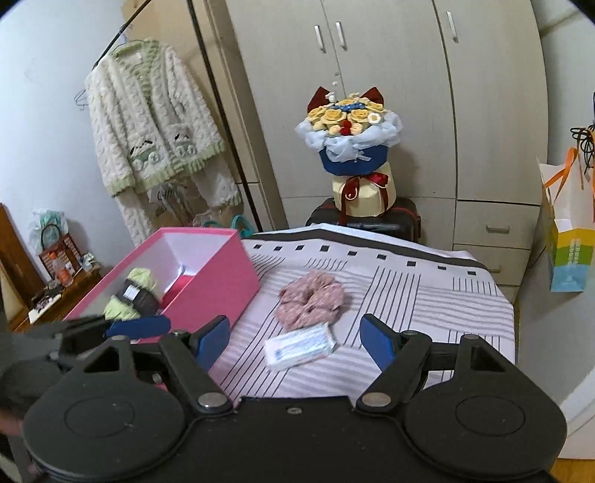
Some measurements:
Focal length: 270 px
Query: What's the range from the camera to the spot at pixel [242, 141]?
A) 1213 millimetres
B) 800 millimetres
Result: A) 1213 millimetres
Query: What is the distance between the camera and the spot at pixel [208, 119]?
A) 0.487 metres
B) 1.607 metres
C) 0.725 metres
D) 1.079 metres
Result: D) 1.079 metres
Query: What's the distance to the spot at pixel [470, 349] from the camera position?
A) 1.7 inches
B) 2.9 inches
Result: B) 2.9 inches
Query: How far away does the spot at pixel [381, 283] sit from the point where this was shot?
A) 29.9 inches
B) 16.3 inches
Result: B) 16.3 inches
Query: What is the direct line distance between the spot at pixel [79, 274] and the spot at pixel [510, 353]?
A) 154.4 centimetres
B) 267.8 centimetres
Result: A) 154.4 centimetres
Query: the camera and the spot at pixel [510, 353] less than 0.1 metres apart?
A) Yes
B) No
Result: B) No
